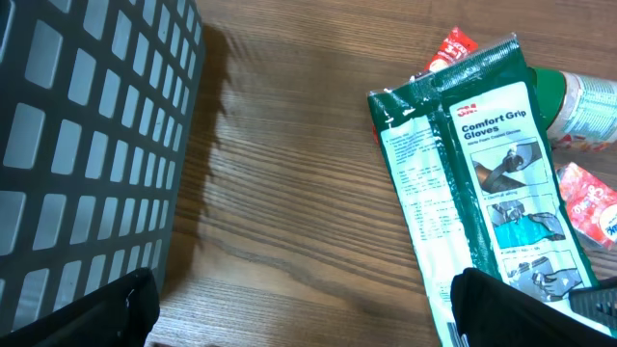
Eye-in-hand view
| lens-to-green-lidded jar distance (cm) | 26 |
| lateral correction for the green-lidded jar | right |
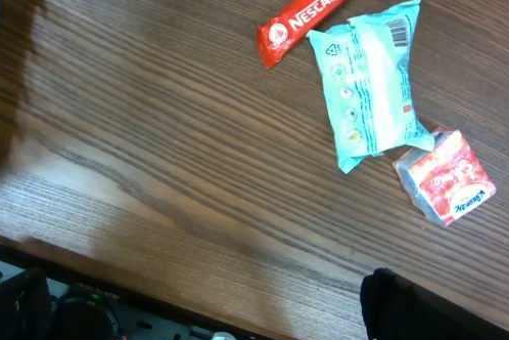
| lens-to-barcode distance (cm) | 25 |
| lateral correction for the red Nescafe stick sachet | right |
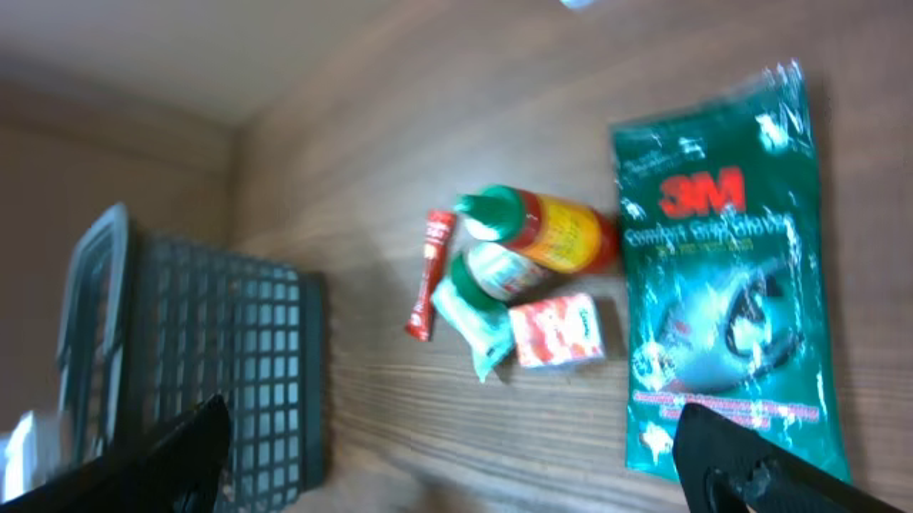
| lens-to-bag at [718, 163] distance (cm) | 35 |
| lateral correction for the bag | right |
